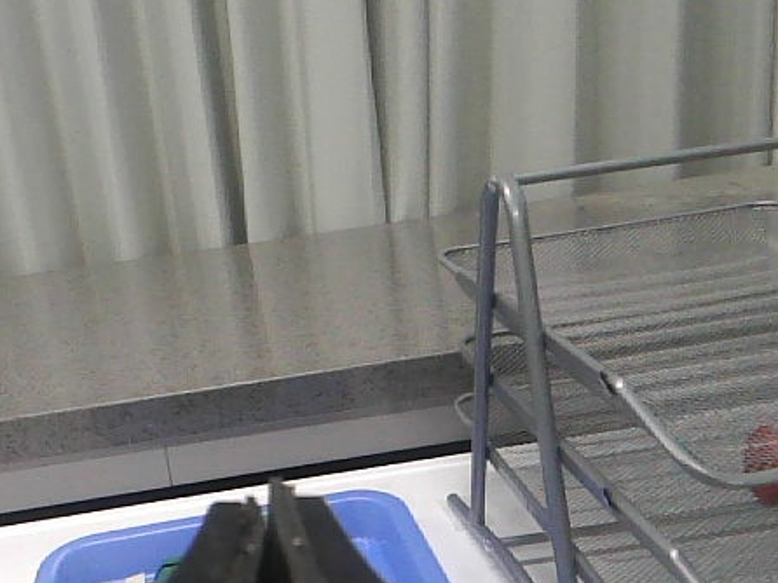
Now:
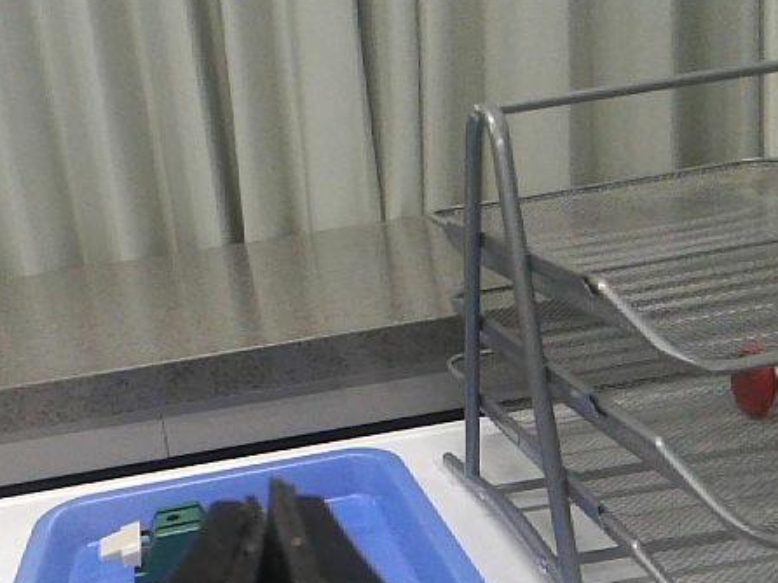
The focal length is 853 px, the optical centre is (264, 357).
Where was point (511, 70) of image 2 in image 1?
[521, 70]
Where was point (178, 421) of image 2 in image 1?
[182, 451]
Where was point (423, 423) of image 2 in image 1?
[427, 455]
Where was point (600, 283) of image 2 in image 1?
[618, 383]
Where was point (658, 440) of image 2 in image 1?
[673, 552]
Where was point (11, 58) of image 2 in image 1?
[12, 53]
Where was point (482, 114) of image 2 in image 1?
[498, 185]
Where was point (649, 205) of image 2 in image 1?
[661, 248]
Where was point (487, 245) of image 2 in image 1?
[500, 307]
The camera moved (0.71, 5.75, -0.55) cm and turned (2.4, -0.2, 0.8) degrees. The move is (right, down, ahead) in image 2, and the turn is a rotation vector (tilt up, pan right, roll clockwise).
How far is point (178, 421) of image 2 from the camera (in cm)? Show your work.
In image 1: (182, 451)
Lens distortion: small
With the camera's turn undone = (182, 451) rotated by (-2.4, 0.2, -0.8) degrees = (186, 488)
Disparity in y = 488 - 421 = 67 px
Pixels from centre = 488 - 357 = 131 px
Depth = (focal length * move down - pixels from centre * move ahead) / disparity = (853 * 5.75 - 131 * (-0.55)) / 67 = (4904.75 - (-72.05)) / 67 = 4976.8 / 67 = 74.3 cm
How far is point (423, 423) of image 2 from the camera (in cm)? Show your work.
In image 1: (427, 455)
Lens distortion: small
With the camera's turn undone = (427, 455) rotated by (-2.4, 0.2, -0.8) degrees = (433, 489)
Disparity in y = 489 - 423 = 66 px
Pixels from centre = 489 - 357 = 132 px
Depth = (focal length * move down - pixels from centre * move ahead) / disparity = (853 * 5.75 - 132 * (-0.55)) / 66 = (4904.75 - (-72.6)) / 66 = 4977.35 / 66 = 75.4 cm
